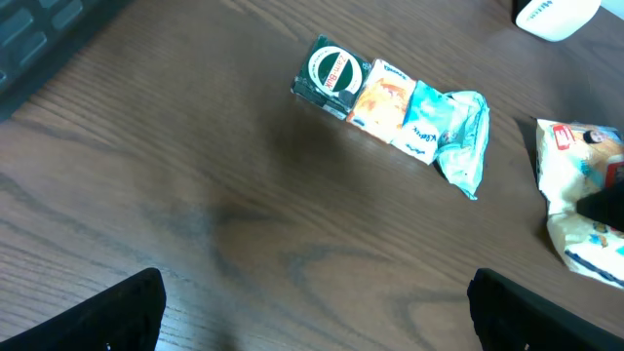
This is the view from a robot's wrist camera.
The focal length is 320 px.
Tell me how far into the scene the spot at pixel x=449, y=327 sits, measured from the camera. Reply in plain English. Looks like 30.3 cm.
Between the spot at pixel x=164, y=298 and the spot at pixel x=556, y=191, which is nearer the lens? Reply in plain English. That's the spot at pixel x=164, y=298.
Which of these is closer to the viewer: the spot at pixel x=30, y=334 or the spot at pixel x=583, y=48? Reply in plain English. Going with the spot at pixel x=30, y=334.
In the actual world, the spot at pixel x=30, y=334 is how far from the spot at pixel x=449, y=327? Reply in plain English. Best guess: 32.6 cm.
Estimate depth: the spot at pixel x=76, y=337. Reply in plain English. It's 6.5 cm away.
